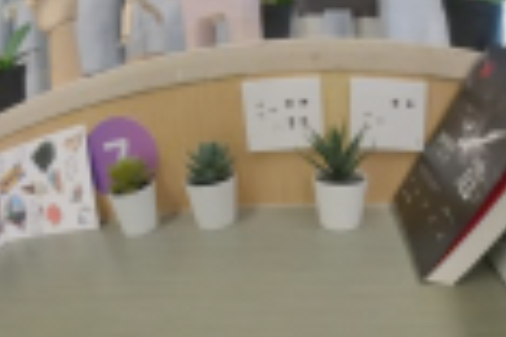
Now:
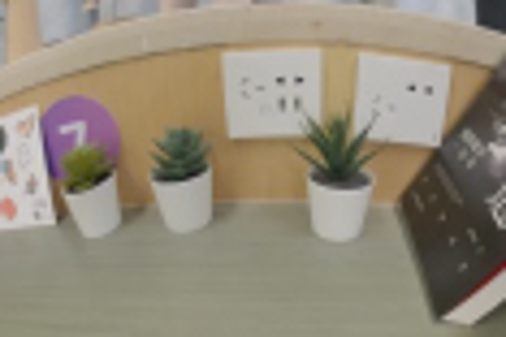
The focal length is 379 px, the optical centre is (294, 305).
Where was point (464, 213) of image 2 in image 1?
[441, 197]
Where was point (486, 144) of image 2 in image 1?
[456, 141]
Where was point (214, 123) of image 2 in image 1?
[236, 139]
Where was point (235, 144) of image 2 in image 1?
[254, 157]
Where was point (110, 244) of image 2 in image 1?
[149, 241]
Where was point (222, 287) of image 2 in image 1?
[246, 265]
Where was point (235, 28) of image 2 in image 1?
[251, 61]
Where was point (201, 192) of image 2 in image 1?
[227, 195]
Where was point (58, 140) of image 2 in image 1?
[103, 155]
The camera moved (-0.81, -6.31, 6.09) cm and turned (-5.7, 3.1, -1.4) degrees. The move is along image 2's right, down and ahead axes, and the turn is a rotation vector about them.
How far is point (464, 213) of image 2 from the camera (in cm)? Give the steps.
Same point in image 1: (441, 197)
Lens distortion: too large to triangulate
Depth ≈ 27.4 cm
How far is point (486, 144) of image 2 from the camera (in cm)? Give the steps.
Same point in image 1: (456, 141)
Lens distortion: too large to triangulate
Depth ≈ 26.5 cm
